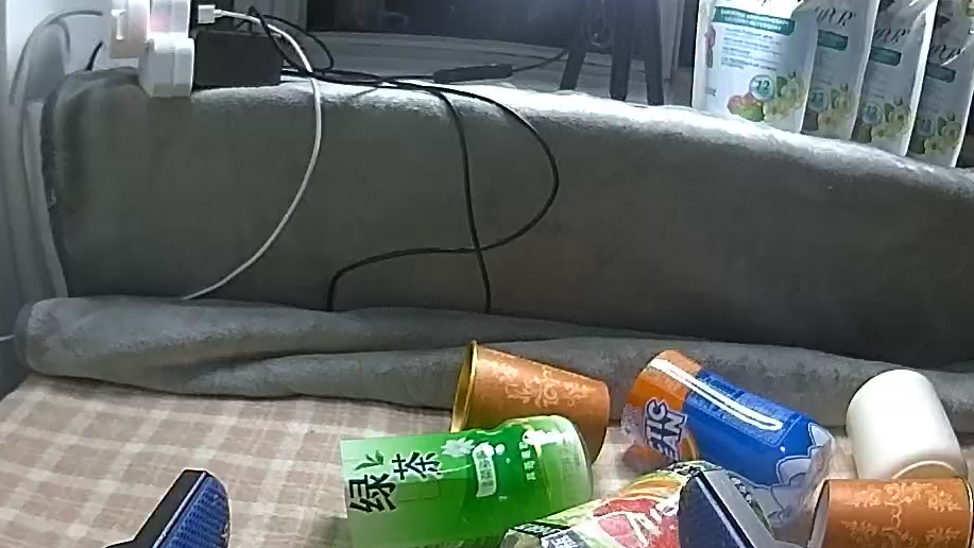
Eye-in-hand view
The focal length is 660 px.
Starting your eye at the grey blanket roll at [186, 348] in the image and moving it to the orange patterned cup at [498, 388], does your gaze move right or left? right
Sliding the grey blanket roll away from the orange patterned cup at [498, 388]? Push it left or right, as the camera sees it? left
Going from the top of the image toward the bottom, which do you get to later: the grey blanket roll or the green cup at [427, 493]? the green cup
